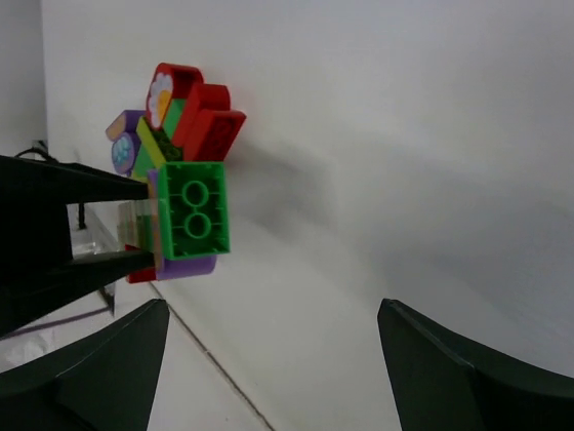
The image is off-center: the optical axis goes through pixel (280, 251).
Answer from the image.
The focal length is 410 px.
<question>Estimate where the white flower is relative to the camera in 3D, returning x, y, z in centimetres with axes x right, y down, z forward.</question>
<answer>-10.8, -13.8, 36.1</answer>
